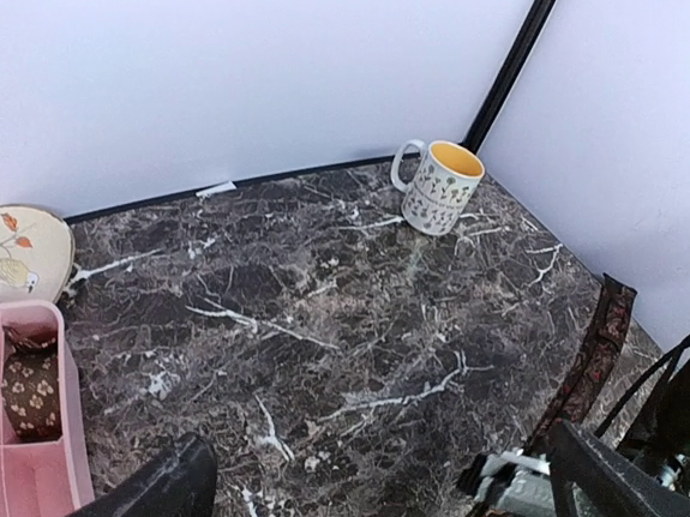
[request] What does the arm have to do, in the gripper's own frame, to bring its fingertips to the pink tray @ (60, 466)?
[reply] left 26.0 centimetres, then down 17.8 centimetres, then forward 7.4 centimetres
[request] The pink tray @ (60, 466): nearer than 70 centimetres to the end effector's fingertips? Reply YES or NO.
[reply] YES
